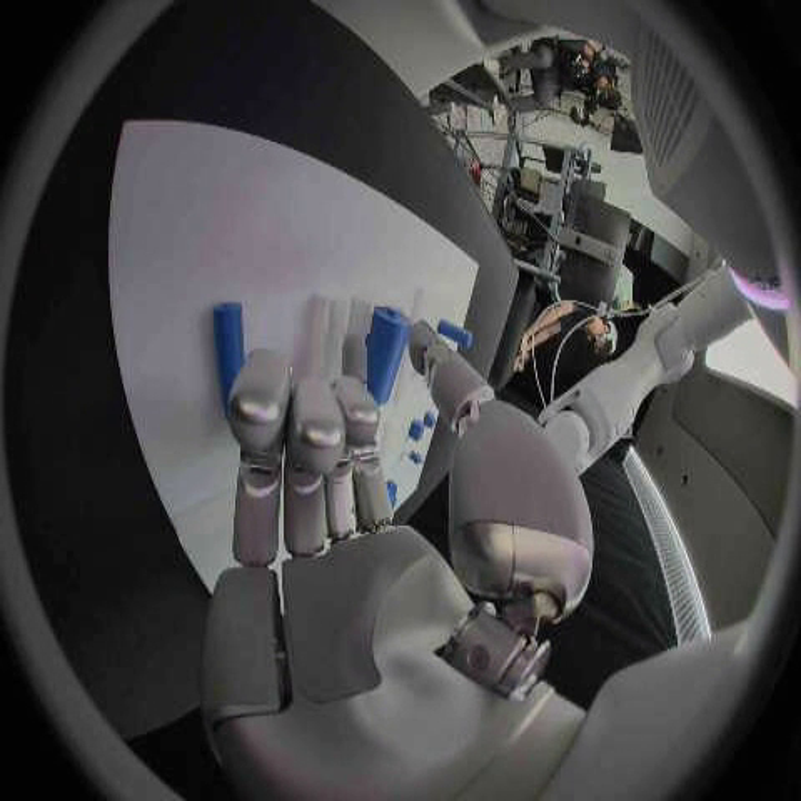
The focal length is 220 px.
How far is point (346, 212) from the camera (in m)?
0.12
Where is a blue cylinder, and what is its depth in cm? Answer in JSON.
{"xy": [387, 337], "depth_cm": 15.1}
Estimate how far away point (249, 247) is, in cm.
8.7
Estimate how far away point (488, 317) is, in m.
0.46
